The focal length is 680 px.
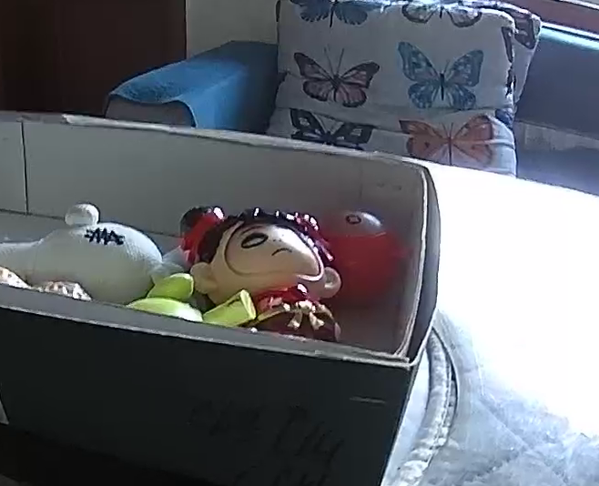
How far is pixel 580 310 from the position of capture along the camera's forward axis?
37.9 centimetres

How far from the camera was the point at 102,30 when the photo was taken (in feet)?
7.654

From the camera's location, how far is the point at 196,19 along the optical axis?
80.94 inches

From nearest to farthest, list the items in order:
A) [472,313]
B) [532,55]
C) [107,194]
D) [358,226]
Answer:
1. [358,226]
2. [472,313]
3. [107,194]
4. [532,55]

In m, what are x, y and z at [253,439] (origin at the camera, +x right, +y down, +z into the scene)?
(-0.014, 0.064, 0.216)

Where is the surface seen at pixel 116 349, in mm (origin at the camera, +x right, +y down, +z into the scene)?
(-57, 33, 206)

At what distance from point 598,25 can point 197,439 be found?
219.4 centimetres

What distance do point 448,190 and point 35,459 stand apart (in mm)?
396

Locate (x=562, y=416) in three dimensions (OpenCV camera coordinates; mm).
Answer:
(123, 73, 286)

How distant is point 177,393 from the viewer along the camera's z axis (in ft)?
0.695

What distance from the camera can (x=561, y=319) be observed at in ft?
1.201

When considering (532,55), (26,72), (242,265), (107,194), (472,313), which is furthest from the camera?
(26,72)

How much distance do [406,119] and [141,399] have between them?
4.688 ft

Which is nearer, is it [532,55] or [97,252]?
[97,252]

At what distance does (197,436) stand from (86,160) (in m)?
0.229

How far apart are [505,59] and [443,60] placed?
15.6 centimetres

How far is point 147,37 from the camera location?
2298 mm

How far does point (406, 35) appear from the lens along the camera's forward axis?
5.157ft

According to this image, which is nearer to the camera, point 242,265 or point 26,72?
point 242,265

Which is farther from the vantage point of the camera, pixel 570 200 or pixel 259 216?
pixel 570 200

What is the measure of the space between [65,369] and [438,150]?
55.16 inches

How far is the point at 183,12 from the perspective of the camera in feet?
6.757

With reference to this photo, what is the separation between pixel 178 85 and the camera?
1.389 metres
